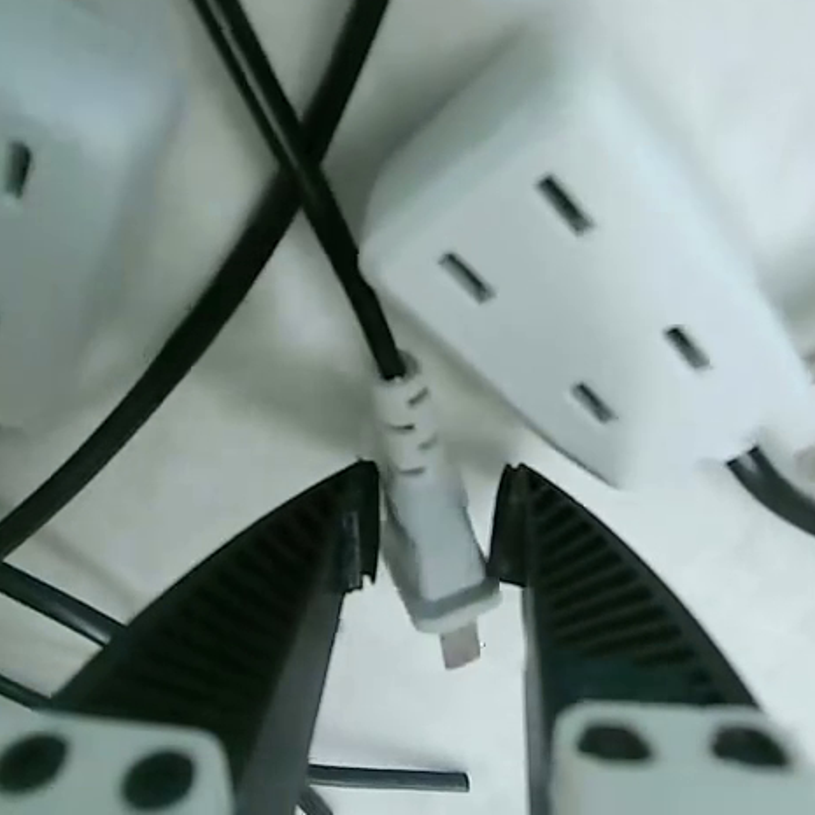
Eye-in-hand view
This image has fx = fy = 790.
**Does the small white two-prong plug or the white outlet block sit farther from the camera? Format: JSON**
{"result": "small white two-prong plug"}

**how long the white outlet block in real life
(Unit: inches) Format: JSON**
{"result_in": 2.2}

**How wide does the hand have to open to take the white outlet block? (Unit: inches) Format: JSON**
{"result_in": 1.3}

